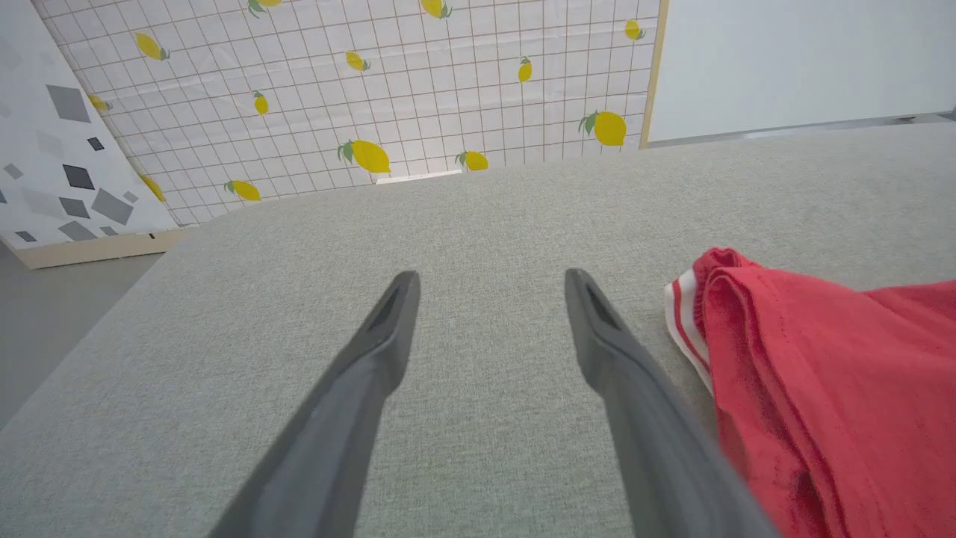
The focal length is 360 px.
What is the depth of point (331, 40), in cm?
75.0
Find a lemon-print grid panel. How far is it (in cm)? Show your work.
Pixel: (410, 89)
Endpoints: (98, 112), (644, 112)
Size in pixels = 644 - 98 = 546 px
Physical size ≈ 129.5 cm
Distance = focal length · physical size / size in pixels = 360 · 129.5 / 546 = 85.4 cm
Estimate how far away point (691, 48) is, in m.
0.958
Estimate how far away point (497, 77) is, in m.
0.817
